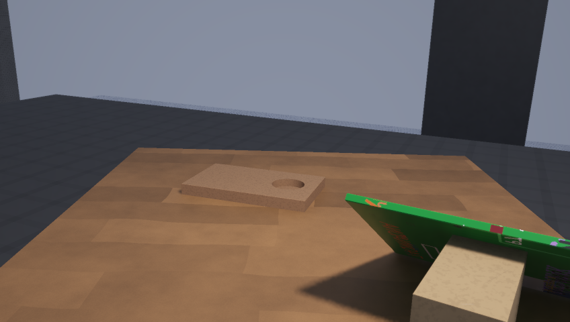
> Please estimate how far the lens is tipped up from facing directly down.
about 74°
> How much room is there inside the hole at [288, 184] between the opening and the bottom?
about 0.9 centimeters
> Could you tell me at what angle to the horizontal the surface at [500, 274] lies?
about 0°
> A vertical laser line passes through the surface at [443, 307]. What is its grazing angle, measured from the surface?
about 1°
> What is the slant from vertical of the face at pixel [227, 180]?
about 90°
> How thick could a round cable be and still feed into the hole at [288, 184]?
about 3.6 centimeters
